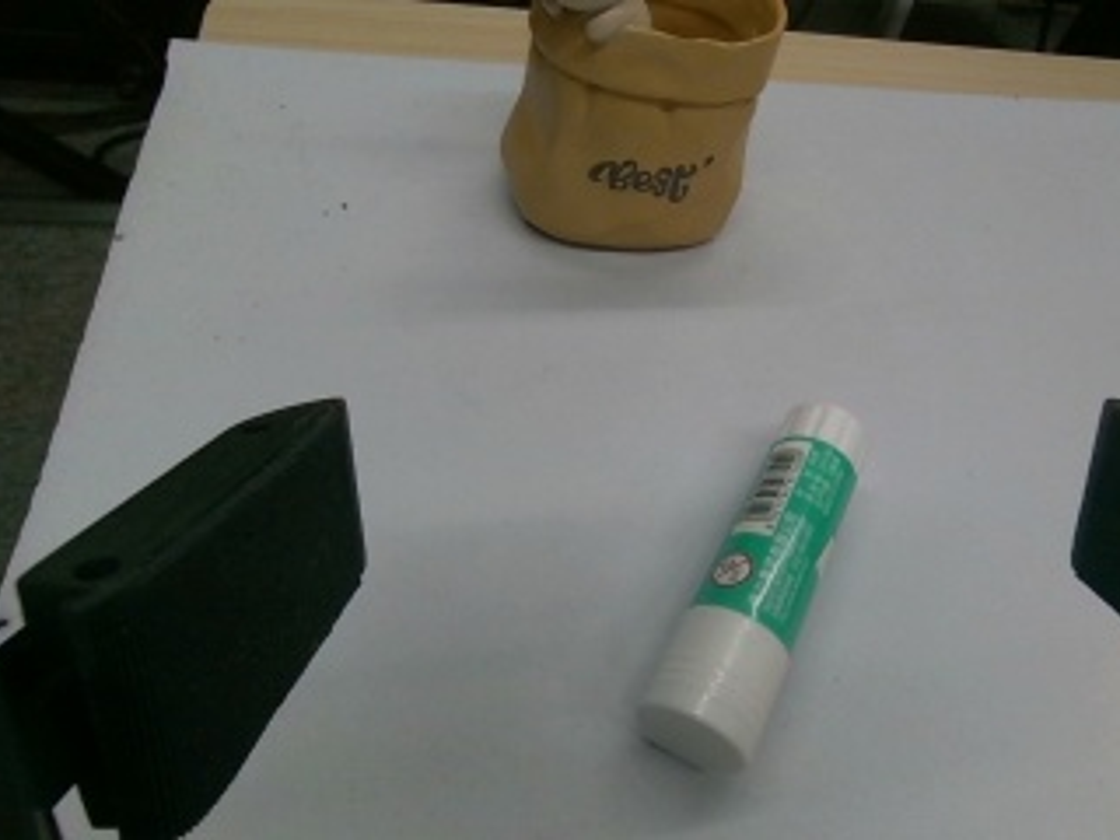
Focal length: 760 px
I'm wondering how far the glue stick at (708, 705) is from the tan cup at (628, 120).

Straight line: 0.165 m.

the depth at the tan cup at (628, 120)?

Roughly 0.226 m from the viewpoint.

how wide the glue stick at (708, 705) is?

Best guess: 0.022 m.

